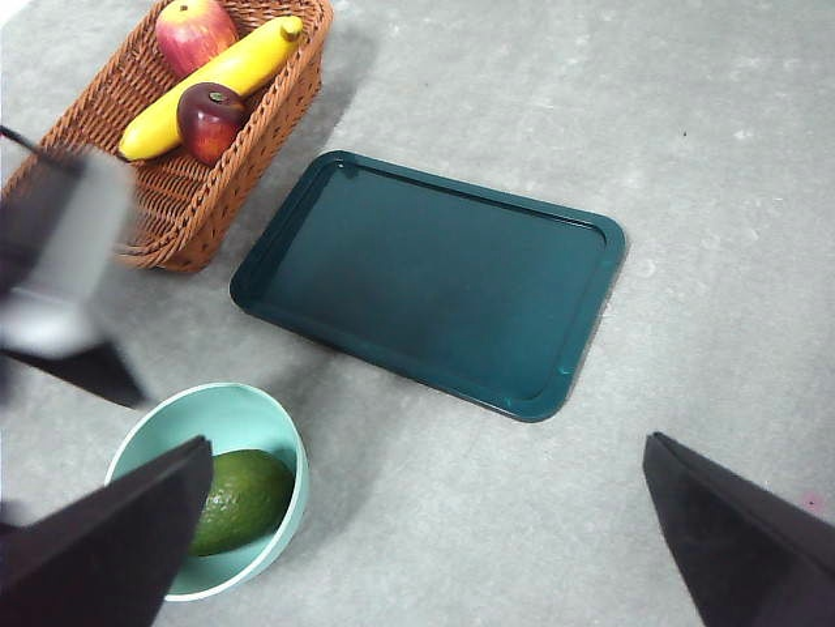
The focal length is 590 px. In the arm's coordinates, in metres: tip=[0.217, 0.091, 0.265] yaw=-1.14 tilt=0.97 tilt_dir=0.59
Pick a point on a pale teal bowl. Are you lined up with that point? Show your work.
Pale teal bowl: pixel (239, 417)
Going straight down, the gripper lands at: (527, 608)
Offset right in the image ≈ -0.175 m
Offset up in the image ≈ 0.111 m
Image right, in the arm's axes = (cos(yaw), sin(yaw)) = (cos(-1.14), sin(-1.14)) = (0.418, -0.909)
Image up, in the arm's axes = (-sin(yaw), cos(yaw)) = (0.909, 0.418)
Move = offset right × image right + offset up × image up = -0.175 × (0.418, -0.909) + 0.111 × (0.909, 0.418) = (0.028, 0.205) m
New position = tip + move = (0.217, 0.091) + (0.028, 0.205) = (0.245, 0.296) m
Distance to move = √(0.028² + 0.205²) = 0.207 m
Lined up (within 0.02 m)? 0.207 ≥ 0.02, so no
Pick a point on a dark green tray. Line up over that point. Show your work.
Dark green tray: pixel (465, 288)
Going straight down, the gripper lands at: (527, 608)
Offset right in the image ≈ -0.024 m
Offset up in the image ≈ 0.204 m
Image right, in the arm's axes = (cos(yaw), sin(yaw)) = (cos(-1.14), sin(-1.14)) = (0.418, -0.909)
Image up, in the arm's axes = (-sin(yaw), cos(yaw)) = (0.909, 0.418)
Move = offset right × image right + offset up × image up = -0.024 × (0.418, -0.909) + 0.204 × (0.909, 0.418) = (0.175, 0.107) m
New position = tip + move = (0.217, 0.091) + (0.175, 0.107) = (0.392, 0.198) m
Distance to move = √(0.175² + 0.107²) = 0.205 m
Lined up before the move (within 0.02 m)? 0.205 ≥ 0.02, so no
